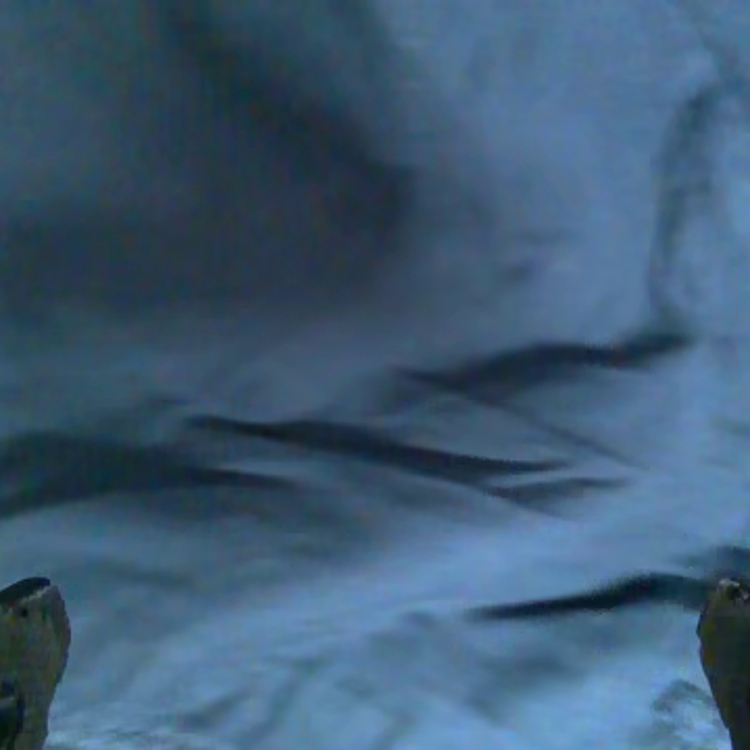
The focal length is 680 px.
Q: how far ahead of the gripper tips is the navy garment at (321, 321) along its axis
(Unit: meters) Answer in a sentence.
A: The remaining forward travel before the fingers are even with the navy garment is 0.108 meters.
Q: Looking at the image, is the navy garment situated on the gripper's left or right? Answer in a sentence.
A: Compared with the jaws, the navy garment is off to the left.
Q: How far is the navy garment from the tool's pointing line, up or down, in the wrist camera image (meters)? Answer in a sentence.
A: In the gripper frame, the vertical correction needed to align with the navy garment is 0.002 meters up.
